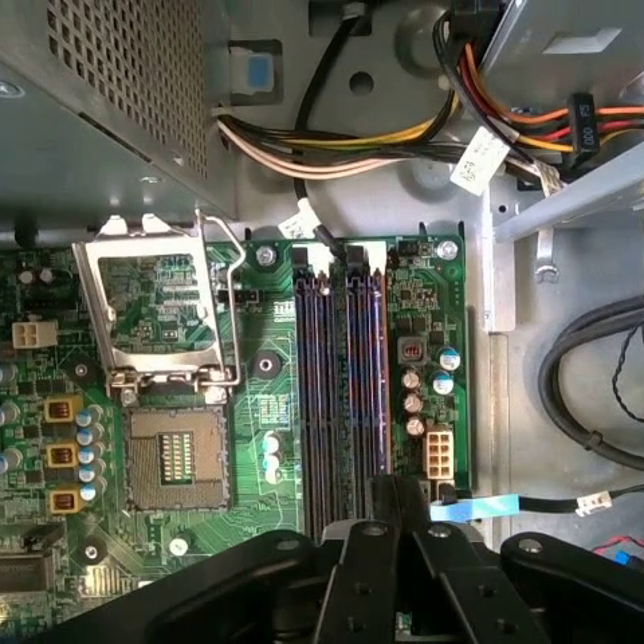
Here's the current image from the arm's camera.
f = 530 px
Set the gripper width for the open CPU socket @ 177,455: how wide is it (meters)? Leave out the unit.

0.040

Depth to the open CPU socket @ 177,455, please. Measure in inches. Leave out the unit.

8.4

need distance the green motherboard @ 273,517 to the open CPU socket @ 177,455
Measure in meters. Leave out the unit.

0.046

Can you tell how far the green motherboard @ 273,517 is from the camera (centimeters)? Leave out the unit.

21.7

